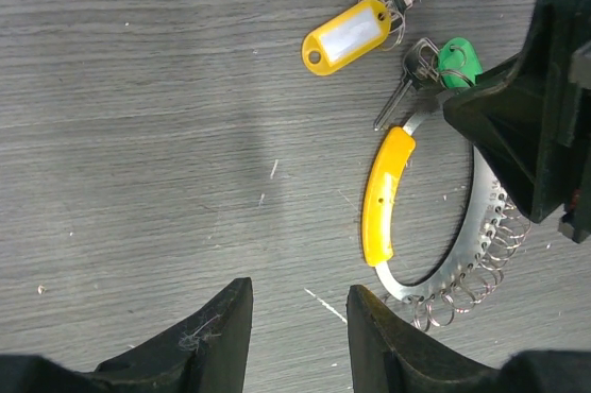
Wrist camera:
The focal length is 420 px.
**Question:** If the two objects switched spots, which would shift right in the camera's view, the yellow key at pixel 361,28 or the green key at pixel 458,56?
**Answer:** the yellow key

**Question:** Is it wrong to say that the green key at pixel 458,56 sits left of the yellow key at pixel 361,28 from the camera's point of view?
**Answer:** yes

